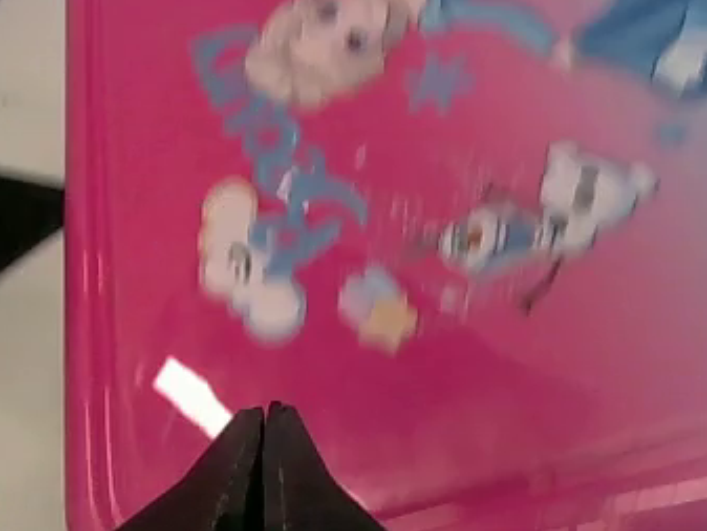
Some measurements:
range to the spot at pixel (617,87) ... 25.3 cm
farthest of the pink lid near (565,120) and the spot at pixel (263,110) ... The spot at pixel (263,110)
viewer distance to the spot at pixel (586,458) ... 20.4 cm
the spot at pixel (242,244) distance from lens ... 27.0 cm
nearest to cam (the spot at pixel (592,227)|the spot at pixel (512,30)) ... The spot at pixel (592,227)
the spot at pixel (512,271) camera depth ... 23.4 cm
